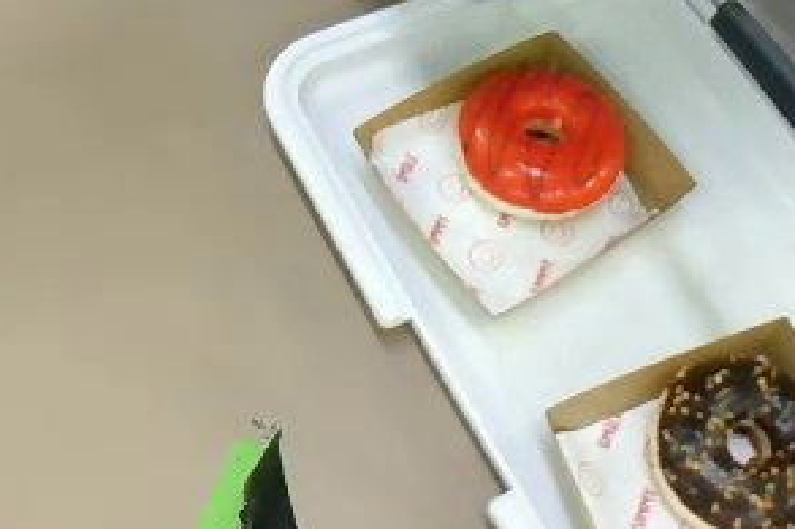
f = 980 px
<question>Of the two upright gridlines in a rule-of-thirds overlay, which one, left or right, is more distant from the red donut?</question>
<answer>left</answer>
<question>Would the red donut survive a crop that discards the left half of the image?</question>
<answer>yes</answer>
